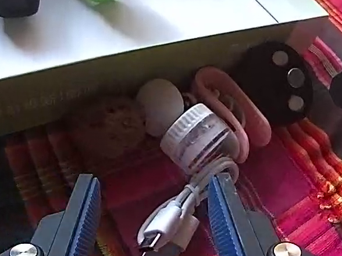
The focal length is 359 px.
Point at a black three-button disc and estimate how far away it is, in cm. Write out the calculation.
Location: (279, 81)
Edges: (251, 47), (306, 115)
Size in the image = √((306 − 251)² + (115 − 47)²) = 87 px
Real size ≈ 4.8 cm
Distance from the camera = focal length × real size ÷ size in the image = 359 × 4.8 ÷ 87 = 19.8 cm
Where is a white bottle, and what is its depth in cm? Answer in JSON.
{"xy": [197, 137], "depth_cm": 14.3}
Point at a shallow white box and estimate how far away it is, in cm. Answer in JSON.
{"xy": [90, 78], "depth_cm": 14.4}
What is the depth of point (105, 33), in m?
0.202
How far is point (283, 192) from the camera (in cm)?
16.1
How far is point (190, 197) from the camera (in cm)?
13.7
